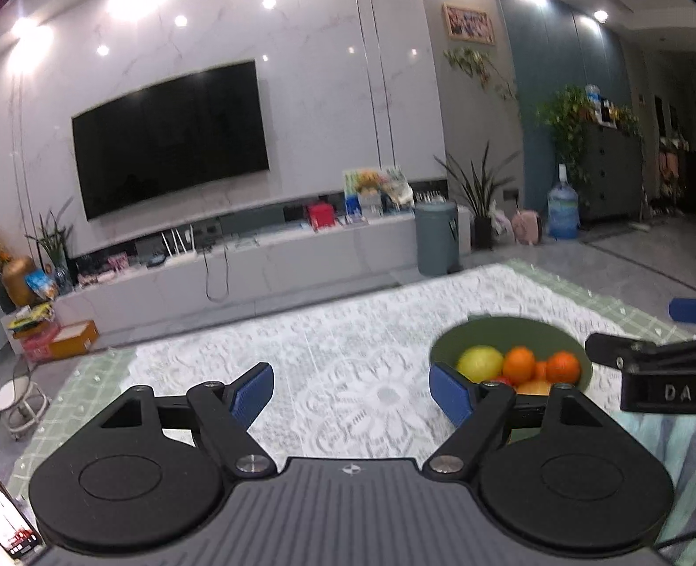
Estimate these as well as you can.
Tell me if the bowl @ [508, 323] is nearer to the camera than 0.8 m.
Answer: Yes.
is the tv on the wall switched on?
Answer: no, the screen is black
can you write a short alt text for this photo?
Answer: a black robot gripper over a table with a patterned white cloth and a green bowl of fruit, in a living room with a wall-mounted tv.
Depth-wise, the spot at [303, 364] or the spot at [287, 396]: which comes first?
Answer: The spot at [287, 396].
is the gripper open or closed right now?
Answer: the gripper is open, with a wide gap between its two fingers.
Which one is deeper in the image, the spot at [239, 341] or the spot at [163, 133]?
Answer: The spot at [163, 133].
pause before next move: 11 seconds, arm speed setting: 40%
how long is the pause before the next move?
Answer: 11 seconds
